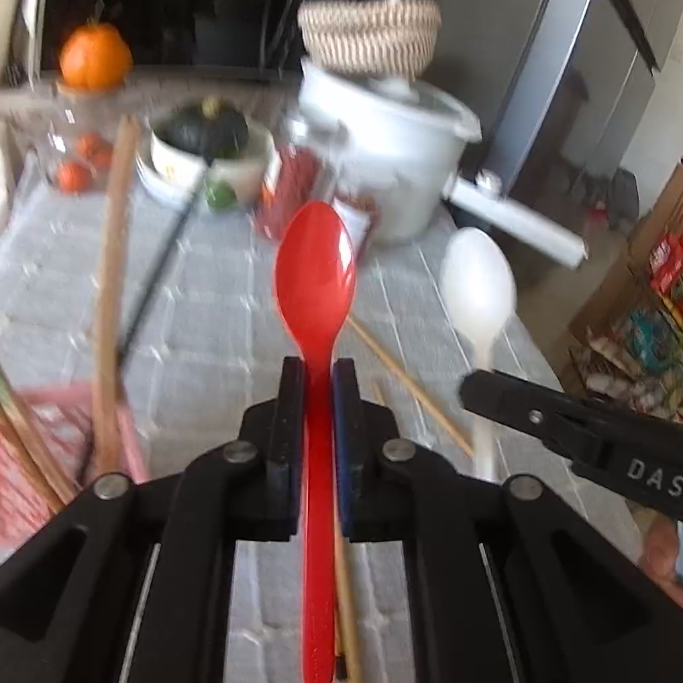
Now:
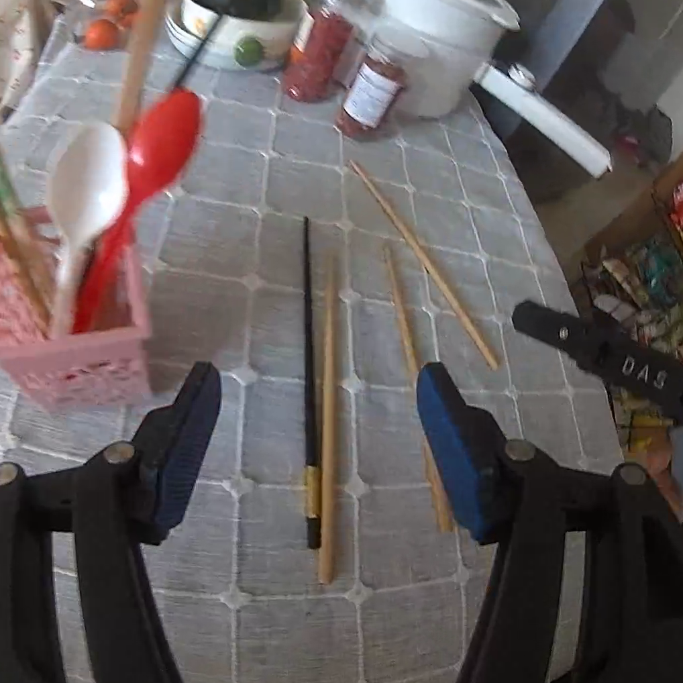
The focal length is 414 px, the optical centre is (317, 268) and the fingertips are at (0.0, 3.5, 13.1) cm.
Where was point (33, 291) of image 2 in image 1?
[36, 473]
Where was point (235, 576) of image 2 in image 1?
out of view
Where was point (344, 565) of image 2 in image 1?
out of view
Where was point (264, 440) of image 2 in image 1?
[280, 591]
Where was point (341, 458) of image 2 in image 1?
[358, 596]
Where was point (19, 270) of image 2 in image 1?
[19, 453]
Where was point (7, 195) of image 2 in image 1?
out of view
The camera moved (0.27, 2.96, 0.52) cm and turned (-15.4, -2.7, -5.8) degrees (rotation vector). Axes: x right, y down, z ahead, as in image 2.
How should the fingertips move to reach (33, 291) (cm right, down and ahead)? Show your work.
Same point in image 1: (36, 473)
Lens distortion: too large to triangulate
Estimated depth ≈ 16.3 cm
Right of the camera ≈ -13.5 cm
Down from the camera ≈ 1.1 cm
From the fingertips = (right, down, depth) - fingertips = (-13.5, 1.1, 16.3) - (0.0, 3.5, 13.1) = (-13.5, -2.4, 3.2) cm
Would the fingertips close on that exact spot? no
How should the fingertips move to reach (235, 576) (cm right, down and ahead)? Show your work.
Same point in image 1: out of view, so can't triangulate
Estimated depth ≈ 17.6 cm
Right of the camera ≈ -4.5 cm
Down from the camera ≈ 16.8 cm
From the fingertips = (right, down, depth) - fingertips = (-4.5, 16.8, 17.6) - (0.0, 3.5, 13.1) = (-4.5, 13.3, 4.5) cm
Would the fingertips close on that exact spot? no
